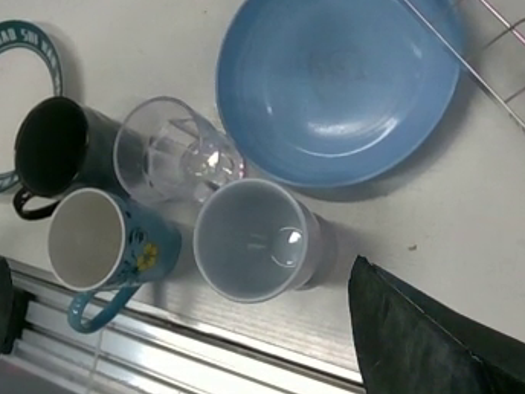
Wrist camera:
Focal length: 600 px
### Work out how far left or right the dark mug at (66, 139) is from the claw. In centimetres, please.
12.3 centimetres to the left

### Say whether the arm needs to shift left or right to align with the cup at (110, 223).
Left

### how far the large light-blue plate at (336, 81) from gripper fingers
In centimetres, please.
37.9 centimetres

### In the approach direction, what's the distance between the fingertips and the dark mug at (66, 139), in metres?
0.327 metres

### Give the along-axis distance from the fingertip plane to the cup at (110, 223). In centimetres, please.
22.3 centimetres

